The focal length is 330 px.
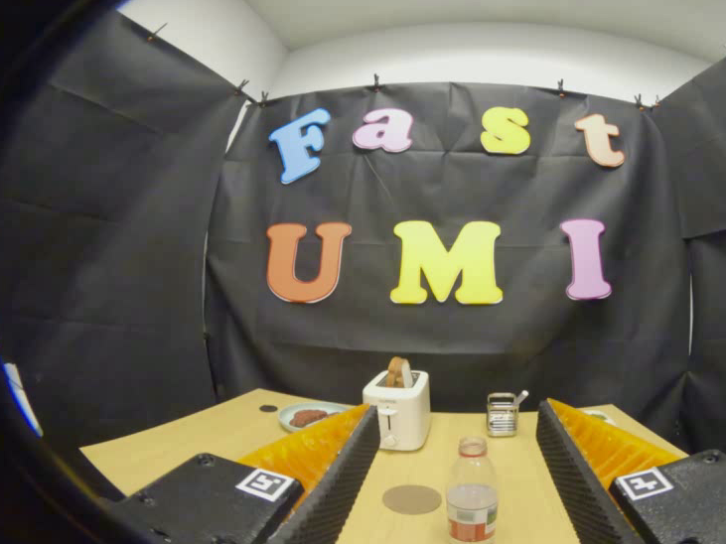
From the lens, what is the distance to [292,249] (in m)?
1.209

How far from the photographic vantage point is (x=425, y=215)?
1.080 m

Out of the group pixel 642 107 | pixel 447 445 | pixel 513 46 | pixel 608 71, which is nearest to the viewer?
pixel 447 445

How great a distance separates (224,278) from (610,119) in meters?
1.760

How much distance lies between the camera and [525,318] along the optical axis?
34.72 inches

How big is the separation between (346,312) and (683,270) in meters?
1.198

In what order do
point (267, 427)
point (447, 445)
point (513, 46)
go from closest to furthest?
point (447, 445) < point (267, 427) < point (513, 46)

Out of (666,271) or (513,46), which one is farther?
(513,46)

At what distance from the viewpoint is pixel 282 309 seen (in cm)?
116.0

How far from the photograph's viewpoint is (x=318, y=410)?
2.710ft

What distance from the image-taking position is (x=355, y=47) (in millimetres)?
1598

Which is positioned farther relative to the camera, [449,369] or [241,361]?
[241,361]

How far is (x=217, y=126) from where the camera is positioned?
1.382 meters

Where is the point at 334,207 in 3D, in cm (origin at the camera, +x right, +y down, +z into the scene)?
(-11.6, -27.1, 120.2)

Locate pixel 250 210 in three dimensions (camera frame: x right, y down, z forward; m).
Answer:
(-0.495, -0.291, 1.325)

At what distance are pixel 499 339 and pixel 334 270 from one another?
0.605 meters

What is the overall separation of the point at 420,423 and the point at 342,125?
131.7cm

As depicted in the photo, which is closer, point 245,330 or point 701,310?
point 701,310

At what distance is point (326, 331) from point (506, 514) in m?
0.838

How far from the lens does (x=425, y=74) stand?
4.300 ft

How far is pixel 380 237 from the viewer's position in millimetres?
1110

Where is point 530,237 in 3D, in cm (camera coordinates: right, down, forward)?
(53.3, -13.2, 94.3)

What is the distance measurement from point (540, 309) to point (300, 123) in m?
1.379
